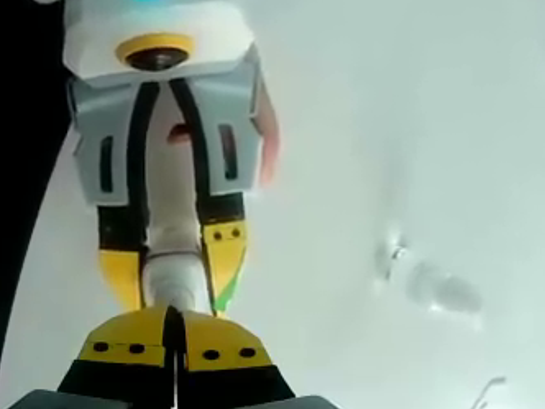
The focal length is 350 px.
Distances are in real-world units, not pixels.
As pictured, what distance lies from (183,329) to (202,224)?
71 millimetres

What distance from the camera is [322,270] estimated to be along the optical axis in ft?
0.890

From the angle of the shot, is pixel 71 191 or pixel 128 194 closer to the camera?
pixel 128 194

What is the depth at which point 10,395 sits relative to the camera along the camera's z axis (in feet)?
0.715

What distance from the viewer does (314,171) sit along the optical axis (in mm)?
258

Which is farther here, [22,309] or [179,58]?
[22,309]

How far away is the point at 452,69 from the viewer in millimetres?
286

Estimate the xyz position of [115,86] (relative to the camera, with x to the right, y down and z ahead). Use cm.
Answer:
(-7.0, -5.3, 14.0)

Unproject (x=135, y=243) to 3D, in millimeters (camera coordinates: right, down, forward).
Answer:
(-63, 20, 155)

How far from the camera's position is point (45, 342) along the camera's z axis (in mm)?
221

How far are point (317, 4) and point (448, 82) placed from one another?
14.6 cm

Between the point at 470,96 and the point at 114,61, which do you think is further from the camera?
the point at 470,96

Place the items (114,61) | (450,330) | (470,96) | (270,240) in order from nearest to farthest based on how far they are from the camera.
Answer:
(114,61) → (270,240) → (470,96) → (450,330)

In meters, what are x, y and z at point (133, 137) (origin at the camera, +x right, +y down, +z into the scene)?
(-0.064, -0.031, 0.150)

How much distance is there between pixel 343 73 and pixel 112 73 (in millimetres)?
188

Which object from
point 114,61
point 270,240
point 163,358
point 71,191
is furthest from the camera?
point 270,240

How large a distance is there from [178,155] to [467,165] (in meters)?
0.267

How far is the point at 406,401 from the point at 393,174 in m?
0.259

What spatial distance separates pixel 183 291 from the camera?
0.142 metres

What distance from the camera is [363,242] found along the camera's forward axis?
0.912 ft

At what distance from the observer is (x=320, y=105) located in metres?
0.252

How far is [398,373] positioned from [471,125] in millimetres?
250

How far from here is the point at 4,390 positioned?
0.216 meters
